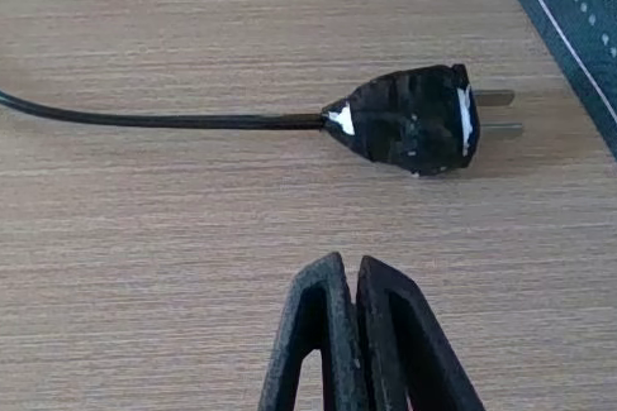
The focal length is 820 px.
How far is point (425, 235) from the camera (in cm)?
23.8
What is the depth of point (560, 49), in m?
0.256
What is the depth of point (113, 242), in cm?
23.1
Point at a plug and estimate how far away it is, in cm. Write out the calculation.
Location: (407, 123)
Edges: (411, 70), (432, 174)
Size in pixels = sqrt((432 - 411)^2 + (174 - 70)^2) = 106 px
Physical size: about 3.0 cm
Depth = focal length * physical size / size in pixels = 820 * 3.0 / 106 = 23.2 cm
